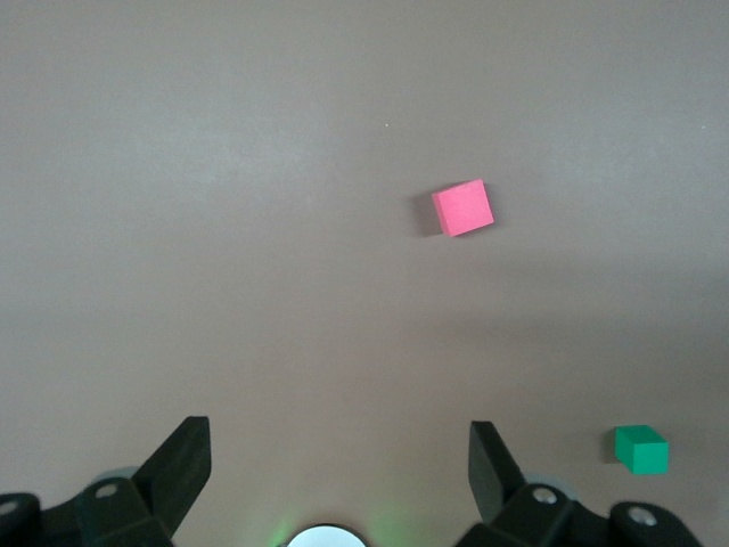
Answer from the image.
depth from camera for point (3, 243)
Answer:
65.8 cm
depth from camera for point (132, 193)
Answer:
64.0 cm
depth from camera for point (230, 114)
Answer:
61.6 cm
